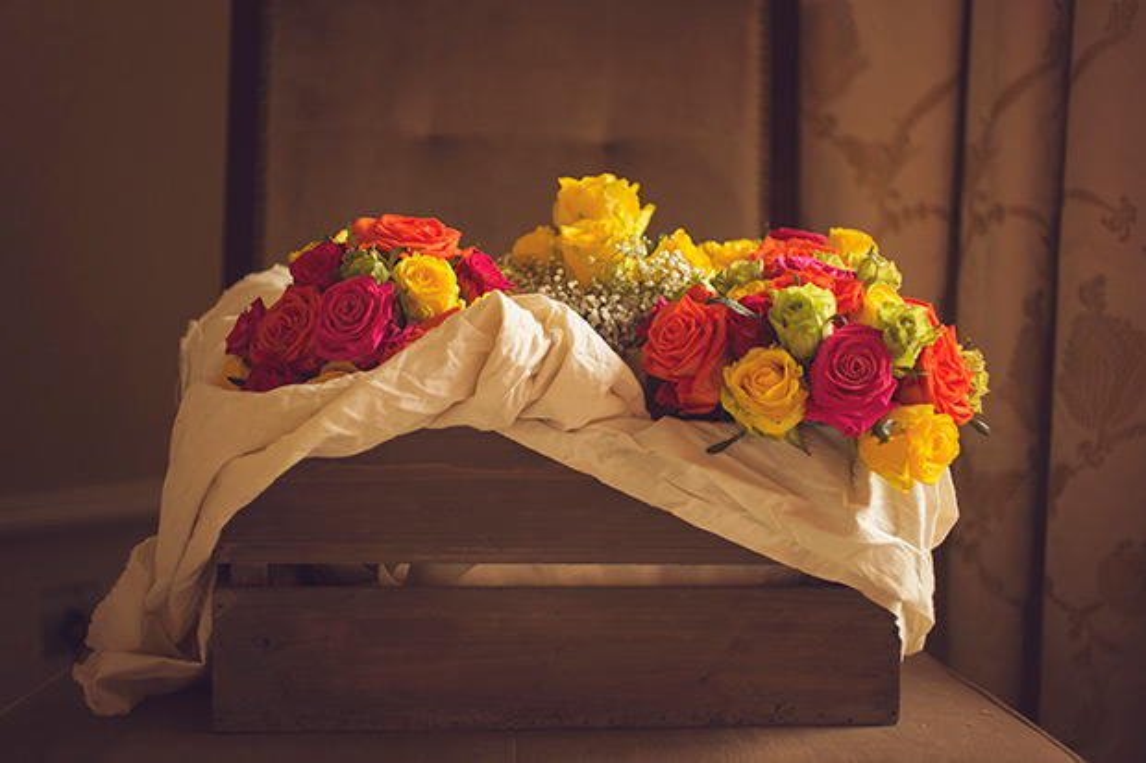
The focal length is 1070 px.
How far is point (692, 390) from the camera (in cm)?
61.5
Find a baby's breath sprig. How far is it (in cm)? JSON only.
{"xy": [612, 289], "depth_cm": 70.3}
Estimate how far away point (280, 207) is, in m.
0.997
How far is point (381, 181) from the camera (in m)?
0.995
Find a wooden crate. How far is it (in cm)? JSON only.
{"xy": [518, 629], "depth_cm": 61.6}
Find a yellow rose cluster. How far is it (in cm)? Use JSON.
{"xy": [616, 235], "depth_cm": 71.2}
